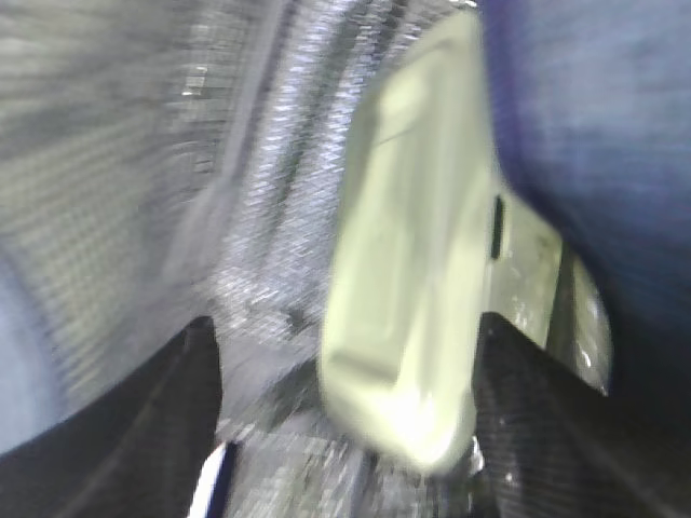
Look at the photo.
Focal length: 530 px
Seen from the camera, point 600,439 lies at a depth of 2.8 inches.
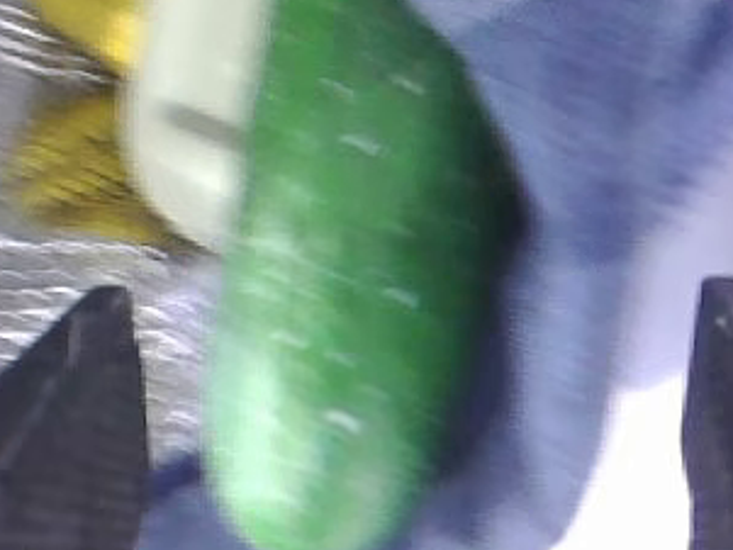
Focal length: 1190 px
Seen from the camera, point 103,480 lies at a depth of 4.4 inches.
